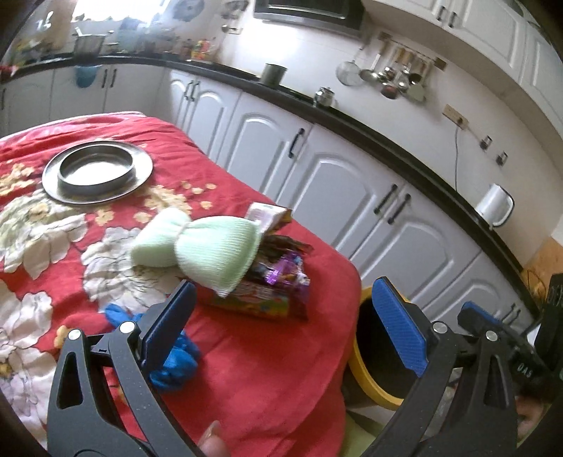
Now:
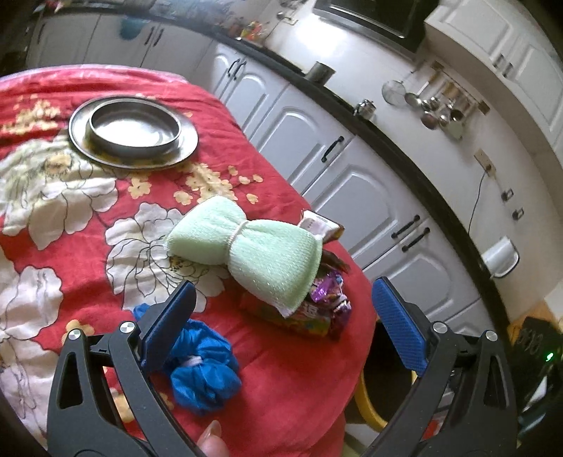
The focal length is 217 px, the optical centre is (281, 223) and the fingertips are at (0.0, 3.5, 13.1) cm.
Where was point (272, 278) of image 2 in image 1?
[210, 265]
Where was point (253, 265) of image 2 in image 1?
[194, 258]
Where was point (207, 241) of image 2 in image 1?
[156, 246]
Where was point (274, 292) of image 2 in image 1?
[212, 277]
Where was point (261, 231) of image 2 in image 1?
[200, 228]
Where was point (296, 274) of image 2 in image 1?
[230, 257]
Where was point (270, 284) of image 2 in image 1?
[208, 271]
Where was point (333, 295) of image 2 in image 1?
[290, 275]
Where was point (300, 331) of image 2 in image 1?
[259, 314]
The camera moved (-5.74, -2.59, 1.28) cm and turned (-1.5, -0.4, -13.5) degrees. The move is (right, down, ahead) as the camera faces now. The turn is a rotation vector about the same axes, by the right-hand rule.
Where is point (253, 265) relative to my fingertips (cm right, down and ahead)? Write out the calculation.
Match in image 1: (194, 258)
Lens distortion: too large to triangulate
Depth by eye ≈ 15.5 cm
Right of the camera = (x - centre x) · depth / focal length = (253 - 281) · 15.5 / 217 = -2.0 cm
Down from the camera = (y - centre y) · depth / focal length = (265 - 223) · 15.5 / 217 = 3.0 cm
From the fingertips = (right, down, depth) - fingertips = (-2.0, 3.0, 15.5) - (0.0, 3.5, 13.1) = (-2.0, -0.5, 2.4) cm
Would the fingertips close on that exact spot? no
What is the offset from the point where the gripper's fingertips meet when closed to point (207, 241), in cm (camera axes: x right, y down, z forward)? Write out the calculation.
Match in image 1: (156, 246)
Lens distortion: too large to triangulate
Depth by eye ≈ 16.6 cm
Right of the camera ≈ -5.9 cm
Down from the camera ≈ 1.4 cm
From the fingertips = (right, down, depth) - fingertips = (-5.9, 1.4, 16.6) - (0.0, 3.5, 13.1) = (-5.9, -2.1, 3.5) cm
Would the fingertips close on that exact spot? no
